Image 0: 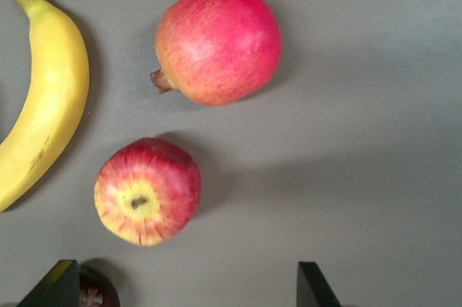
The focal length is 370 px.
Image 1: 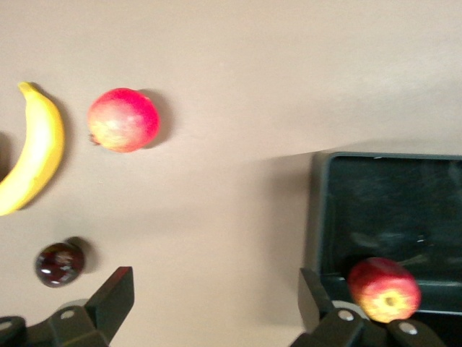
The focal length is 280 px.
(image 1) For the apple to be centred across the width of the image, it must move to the left.
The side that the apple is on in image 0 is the left.
